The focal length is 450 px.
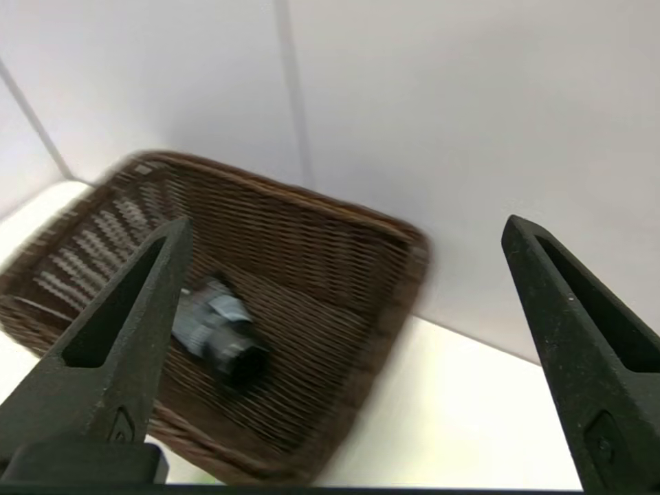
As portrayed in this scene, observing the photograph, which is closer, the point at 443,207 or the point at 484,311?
the point at 443,207

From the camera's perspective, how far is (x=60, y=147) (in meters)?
0.544

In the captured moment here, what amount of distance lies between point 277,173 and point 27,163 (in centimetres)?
38.5

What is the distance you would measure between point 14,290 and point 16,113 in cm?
29.8

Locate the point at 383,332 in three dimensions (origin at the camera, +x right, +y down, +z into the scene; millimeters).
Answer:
(31, 51, 267)

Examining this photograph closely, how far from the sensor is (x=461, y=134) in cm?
25.7

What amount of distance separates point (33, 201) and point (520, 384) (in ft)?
1.947

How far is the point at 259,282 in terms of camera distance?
1.387 ft

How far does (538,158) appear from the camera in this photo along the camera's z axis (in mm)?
245

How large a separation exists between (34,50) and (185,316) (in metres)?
0.312

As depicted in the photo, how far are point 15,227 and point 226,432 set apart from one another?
16.31 inches

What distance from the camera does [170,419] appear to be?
243 mm

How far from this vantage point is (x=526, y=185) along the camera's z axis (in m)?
0.259

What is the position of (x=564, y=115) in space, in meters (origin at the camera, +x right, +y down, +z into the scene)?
(0.114, -0.064, 0.222)

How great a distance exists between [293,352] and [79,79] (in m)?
0.331

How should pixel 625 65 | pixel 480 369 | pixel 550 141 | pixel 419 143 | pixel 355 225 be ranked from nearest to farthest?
pixel 625 65
pixel 550 141
pixel 419 143
pixel 355 225
pixel 480 369

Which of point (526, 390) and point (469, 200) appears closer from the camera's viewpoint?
point (469, 200)

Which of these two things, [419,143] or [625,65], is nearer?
[625,65]

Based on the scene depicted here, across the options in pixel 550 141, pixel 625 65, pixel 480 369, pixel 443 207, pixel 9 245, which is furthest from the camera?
pixel 9 245

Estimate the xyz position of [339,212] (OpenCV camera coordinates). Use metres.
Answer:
(0.006, -0.025, 0.331)

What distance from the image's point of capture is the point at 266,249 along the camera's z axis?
0.401 meters

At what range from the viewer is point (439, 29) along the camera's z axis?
0.733ft

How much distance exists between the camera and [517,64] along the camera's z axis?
0.217m
